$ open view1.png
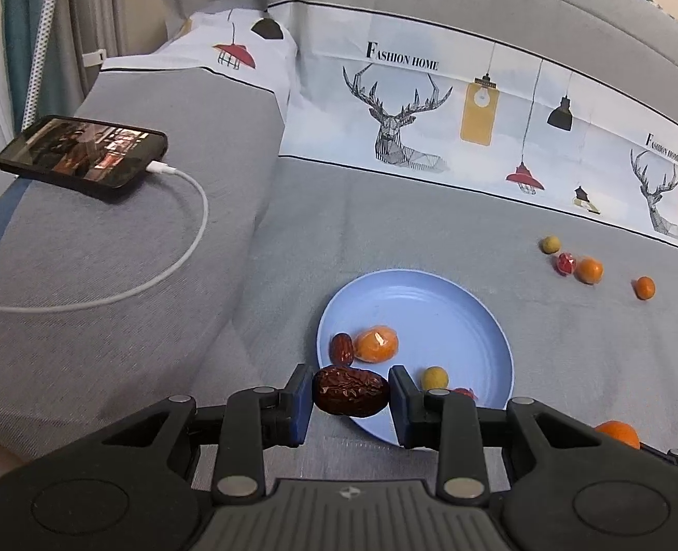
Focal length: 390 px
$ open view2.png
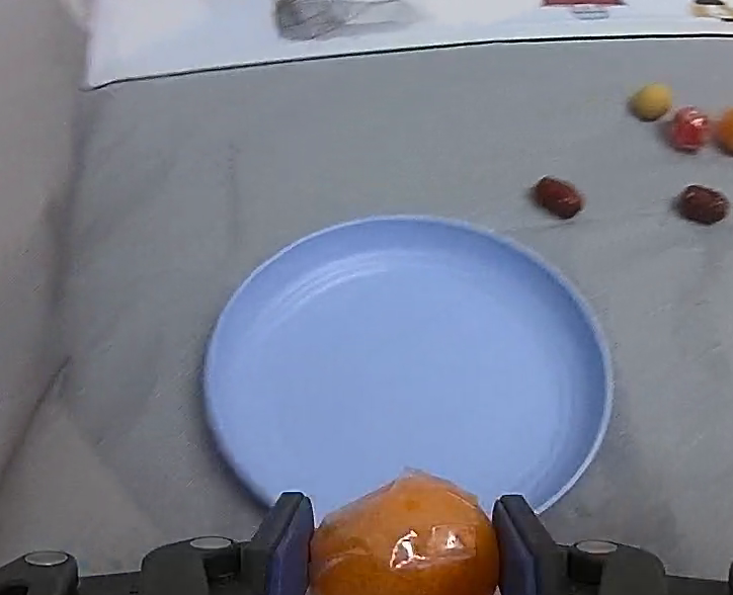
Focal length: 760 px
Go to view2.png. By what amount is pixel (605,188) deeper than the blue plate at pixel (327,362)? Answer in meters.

0.092 m.

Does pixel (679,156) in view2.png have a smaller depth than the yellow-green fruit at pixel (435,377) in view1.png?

Nope.

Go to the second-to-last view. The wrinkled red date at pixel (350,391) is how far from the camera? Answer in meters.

0.135 m.

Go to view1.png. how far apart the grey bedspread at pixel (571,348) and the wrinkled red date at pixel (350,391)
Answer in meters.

0.389 m.

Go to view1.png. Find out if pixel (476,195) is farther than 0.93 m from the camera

Nope.

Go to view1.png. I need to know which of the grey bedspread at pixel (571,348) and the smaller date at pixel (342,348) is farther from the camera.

The grey bedspread.

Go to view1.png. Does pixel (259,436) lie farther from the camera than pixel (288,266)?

Nope.

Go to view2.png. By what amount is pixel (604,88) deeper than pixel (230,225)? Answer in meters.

0.089 m.

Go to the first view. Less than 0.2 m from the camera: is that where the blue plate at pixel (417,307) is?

Nope.

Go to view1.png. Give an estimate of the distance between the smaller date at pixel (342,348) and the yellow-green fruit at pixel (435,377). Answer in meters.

0.090 m.

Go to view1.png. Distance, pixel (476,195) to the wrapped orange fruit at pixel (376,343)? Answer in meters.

0.347 m.

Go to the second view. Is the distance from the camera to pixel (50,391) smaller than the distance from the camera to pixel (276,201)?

Yep.

